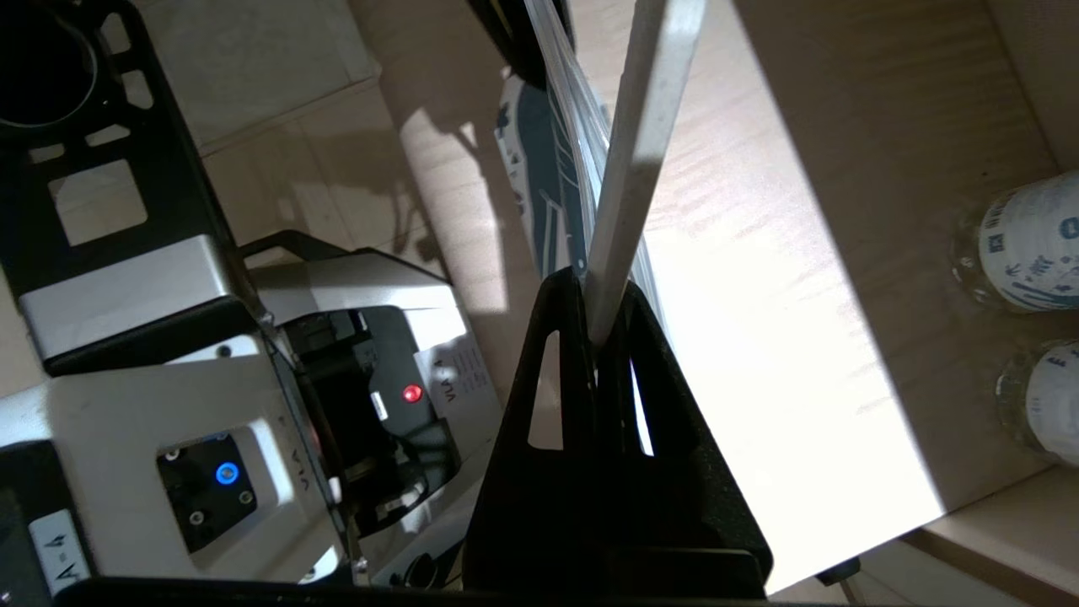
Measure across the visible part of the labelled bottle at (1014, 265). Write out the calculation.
Real size ~ 6.3 cm
Edges: (1014, 190), (1014, 311)
Size in the image = 311 - 190 = 121 px
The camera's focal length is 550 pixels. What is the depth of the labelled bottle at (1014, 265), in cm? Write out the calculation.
Depth = focal length * real size / size in the image = 550 * 6.3 / 121 = 28.6 cm
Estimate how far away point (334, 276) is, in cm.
74.4
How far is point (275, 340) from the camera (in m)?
0.460
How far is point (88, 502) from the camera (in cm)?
19.7
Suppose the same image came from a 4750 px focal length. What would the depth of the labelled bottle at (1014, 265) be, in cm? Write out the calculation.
Depth = focal length * real size / size in the image = 4750 * 6.3 / 121 = 247.3 cm
